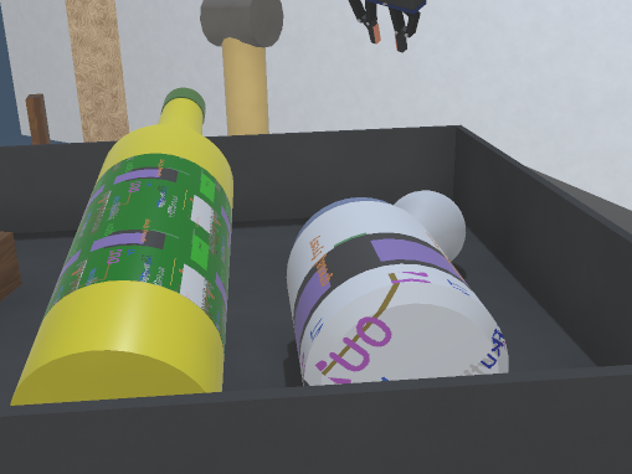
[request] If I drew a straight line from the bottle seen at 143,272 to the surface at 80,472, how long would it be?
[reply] 8.7 centimetres.
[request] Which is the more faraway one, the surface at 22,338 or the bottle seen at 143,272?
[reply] The surface at 22,338.
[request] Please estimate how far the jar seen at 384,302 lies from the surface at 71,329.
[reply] 11.4 centimetres.
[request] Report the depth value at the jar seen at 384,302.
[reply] 27.0 centimetres.
